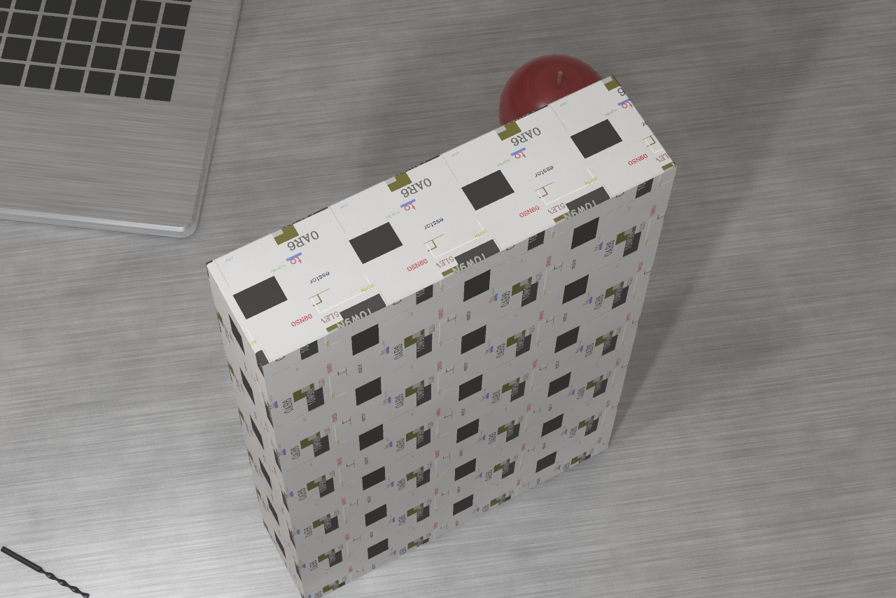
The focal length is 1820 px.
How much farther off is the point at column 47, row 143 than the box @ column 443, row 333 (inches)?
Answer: 13 in.
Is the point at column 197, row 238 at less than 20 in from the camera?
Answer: No.
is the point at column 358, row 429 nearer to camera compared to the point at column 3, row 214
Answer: Yes.
